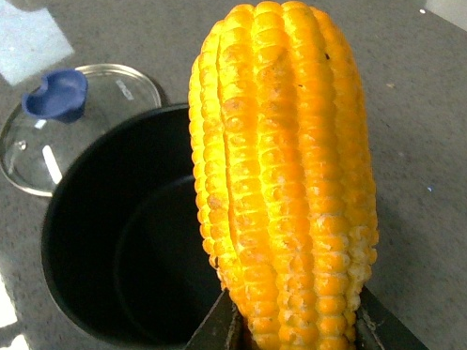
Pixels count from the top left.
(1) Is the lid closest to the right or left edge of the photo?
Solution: left
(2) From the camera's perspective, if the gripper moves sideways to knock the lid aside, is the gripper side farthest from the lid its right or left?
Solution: right
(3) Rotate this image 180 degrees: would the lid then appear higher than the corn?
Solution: no
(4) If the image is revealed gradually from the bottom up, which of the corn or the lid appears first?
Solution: the corn
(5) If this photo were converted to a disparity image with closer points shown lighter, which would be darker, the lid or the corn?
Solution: the lid
